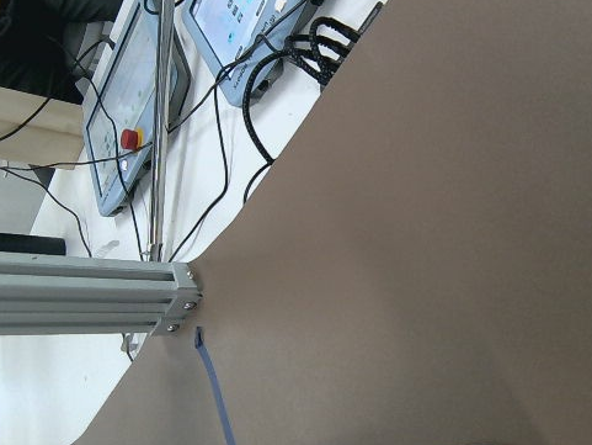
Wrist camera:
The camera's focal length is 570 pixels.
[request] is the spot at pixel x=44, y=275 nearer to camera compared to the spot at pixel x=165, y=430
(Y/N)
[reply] Y
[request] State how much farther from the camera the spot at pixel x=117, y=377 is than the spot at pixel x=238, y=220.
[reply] 0.431 m
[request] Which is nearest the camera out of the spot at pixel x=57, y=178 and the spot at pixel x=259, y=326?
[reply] the spot at pixel x=259, y=326
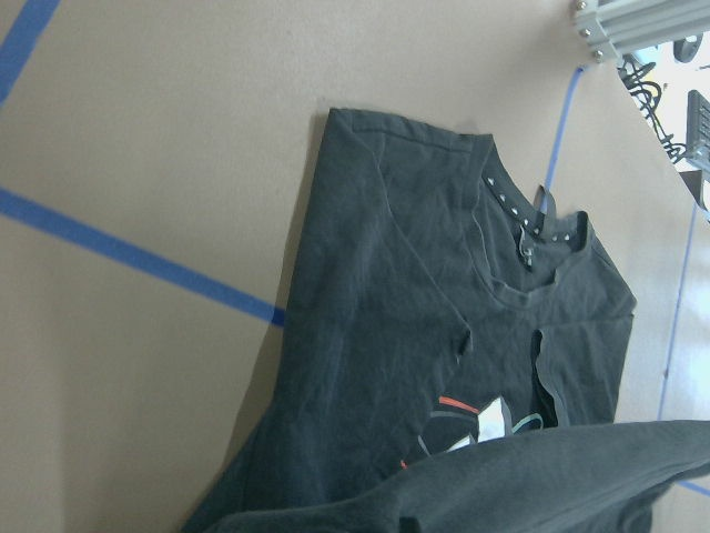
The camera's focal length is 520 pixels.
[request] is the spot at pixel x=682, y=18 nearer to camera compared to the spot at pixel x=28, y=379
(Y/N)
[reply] N
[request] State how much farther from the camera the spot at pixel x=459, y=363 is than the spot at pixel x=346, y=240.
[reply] 0.083 m
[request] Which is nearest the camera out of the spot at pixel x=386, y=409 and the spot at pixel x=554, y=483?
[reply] the spot at pixel x=554, y=483
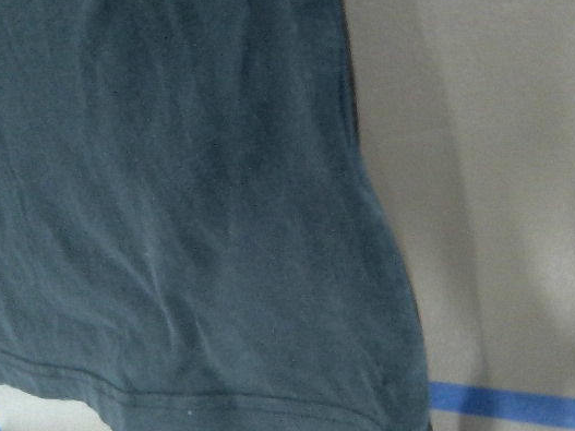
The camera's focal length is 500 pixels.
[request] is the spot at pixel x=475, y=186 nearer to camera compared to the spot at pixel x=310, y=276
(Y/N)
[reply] Y
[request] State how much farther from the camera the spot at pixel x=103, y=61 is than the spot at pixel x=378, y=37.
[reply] 0.041 m
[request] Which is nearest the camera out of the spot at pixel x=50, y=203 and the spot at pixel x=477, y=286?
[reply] the spot at pixel x=477, y=286
